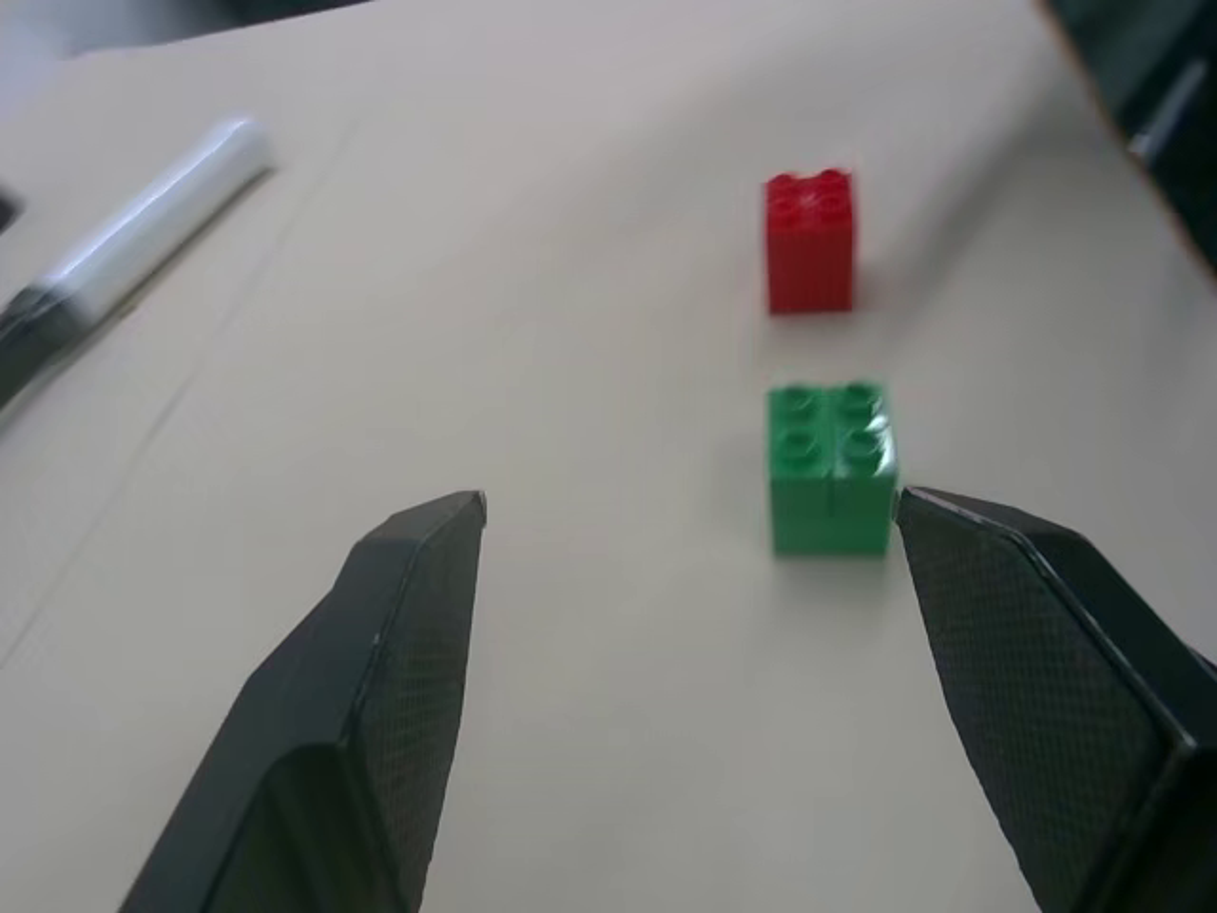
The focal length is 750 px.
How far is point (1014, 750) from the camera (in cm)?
7.3
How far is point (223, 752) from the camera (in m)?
0.057
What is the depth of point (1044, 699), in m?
0.069
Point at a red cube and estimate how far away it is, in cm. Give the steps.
Location: (809, 210)
Opposite edges: (807, 177), (814, 311)
Apparent span = √((814 − 807)² + (311 − 177)²) = 134 px
Actual span ≈ 4.8 cm
Depth = focal length × actual span / apparent span = 750 × 4.8 / 134 = 26.9 cm
